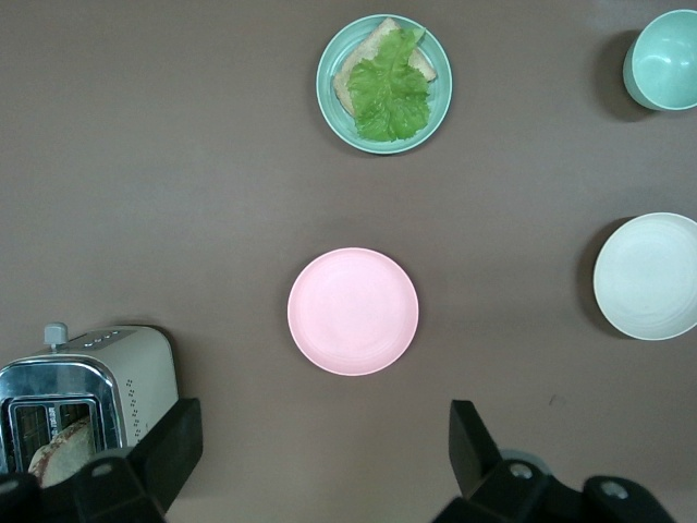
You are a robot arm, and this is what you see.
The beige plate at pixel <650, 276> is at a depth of 66.2 centimetres.
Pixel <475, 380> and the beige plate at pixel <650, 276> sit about 32.2 centimetres from each other.
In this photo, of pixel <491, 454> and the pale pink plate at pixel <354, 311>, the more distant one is the pale pink plate at pixel <354, 311>.
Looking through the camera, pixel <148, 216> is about 65.2 centimetres away.
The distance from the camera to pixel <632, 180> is 66.1 centimetres.
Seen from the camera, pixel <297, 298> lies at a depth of 65.2 centimetres.
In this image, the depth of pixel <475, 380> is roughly 68.4 centimetres.
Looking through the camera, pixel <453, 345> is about 67.9 centimetres away.
